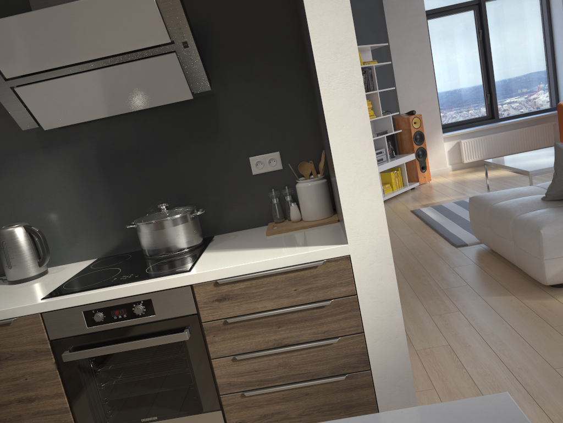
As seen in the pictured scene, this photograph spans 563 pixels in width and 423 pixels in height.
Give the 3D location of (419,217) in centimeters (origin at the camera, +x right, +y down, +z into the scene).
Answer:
(150, 7, 529)

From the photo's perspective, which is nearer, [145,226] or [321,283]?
[321,283]

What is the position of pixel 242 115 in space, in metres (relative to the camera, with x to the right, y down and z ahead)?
(-0.18, -0.45, 2.29)

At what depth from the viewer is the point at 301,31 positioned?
2.21m

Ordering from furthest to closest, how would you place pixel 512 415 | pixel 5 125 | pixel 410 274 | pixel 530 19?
1. pixel 530 19
2. pixel 410 274
3. pixel 5 125
4. pixel 512 415

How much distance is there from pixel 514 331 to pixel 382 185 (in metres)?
4.26

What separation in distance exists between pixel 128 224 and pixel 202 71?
2.51 ft

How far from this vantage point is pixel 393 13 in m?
7.20

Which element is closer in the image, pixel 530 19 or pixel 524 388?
pixel 524 388

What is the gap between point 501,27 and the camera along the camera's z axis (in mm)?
7629

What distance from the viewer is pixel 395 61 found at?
7331 mm

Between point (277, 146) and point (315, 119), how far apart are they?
21 centimetres

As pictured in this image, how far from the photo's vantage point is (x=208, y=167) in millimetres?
2339

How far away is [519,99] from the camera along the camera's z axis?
308 inches

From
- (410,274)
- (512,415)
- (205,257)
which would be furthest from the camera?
(410,274)

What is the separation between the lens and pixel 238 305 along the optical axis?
1832mm

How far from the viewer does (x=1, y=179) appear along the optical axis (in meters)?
2.38

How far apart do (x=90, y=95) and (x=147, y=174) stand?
441 millimetres

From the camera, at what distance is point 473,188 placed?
6.21 meters

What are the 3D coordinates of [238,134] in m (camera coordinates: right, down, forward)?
(-0.20, -0.37, 2.31)

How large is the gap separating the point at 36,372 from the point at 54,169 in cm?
96

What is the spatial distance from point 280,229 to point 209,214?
1.33 feet

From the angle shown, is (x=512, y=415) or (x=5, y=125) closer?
(x=512, y=415)
